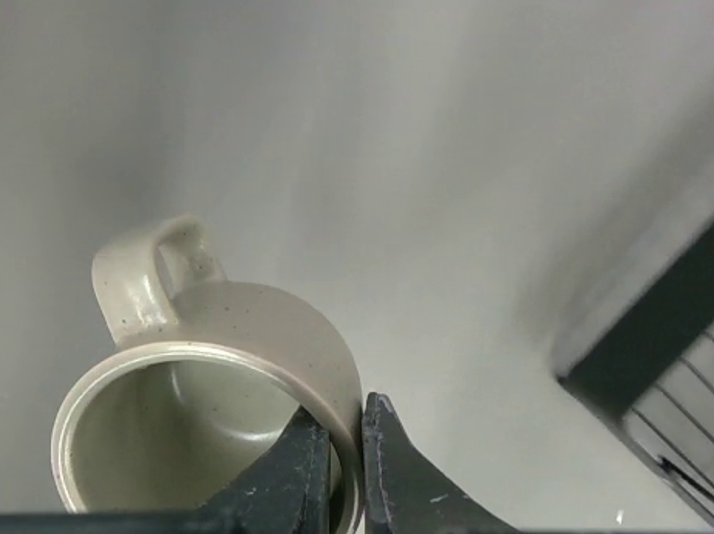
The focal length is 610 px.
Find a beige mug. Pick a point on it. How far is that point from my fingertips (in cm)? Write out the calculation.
Where the fingertips would meet: pixel (347, 409), depth ≈ 14.9 cm
Beige mug: pixel (220, 357), depth ≈ 11.5 cm
Ahead = object depth - fingertip depth = 11.5 - 14.9 = -3.4 cm
Right of the fingertips ≈ -2.4 cm
Down from the fingertips ≈ -1.4 cm
Distance = √(ahead² + right² + down²) = √((-3.4)² + (-2.4)² + (-1.4)²) = 4.4 cm
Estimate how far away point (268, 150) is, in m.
0.253
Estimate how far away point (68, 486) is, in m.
0.129
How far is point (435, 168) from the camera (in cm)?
26.9
